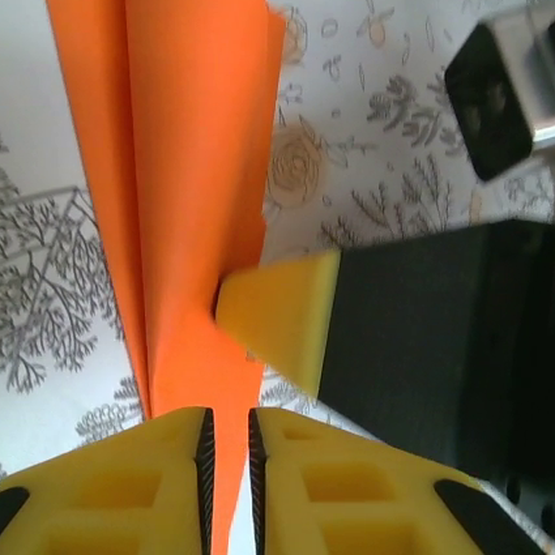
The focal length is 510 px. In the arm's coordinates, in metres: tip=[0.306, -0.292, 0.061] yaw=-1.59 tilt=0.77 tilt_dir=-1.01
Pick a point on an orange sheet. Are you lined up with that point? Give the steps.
Orange sheet: at (175, 175)
Going straight down, the gripper lands at: (117, 369)
Error right in the image ≈ 0.012 m
Error up in the image ≈ 0.049 m
Image right, in the arm's axes = (cos(yaw), sin(yaw)) = (cos(-1.59), sin(-1.59)) = (-0.019, -1.000)
Image up, in the arm's axes = (-sin(yaw), cos(yaw)) = (1.000, -0.019)
Move = error right × image right + error up × image up = 0.012 × (-0.019, -1.000) + 0.049 × (1.000, -0.019) = (0.049, -0.013) m
New position = tip + move = (0.306, -0.292) + (0.049, -0.013) = (0.355, -0.305) m
Distance to move = √(0.049² + (-0.013)²) = 0.051 m
Lined up (within 0.02 m)? 0.051 ≥ 0.02, so no
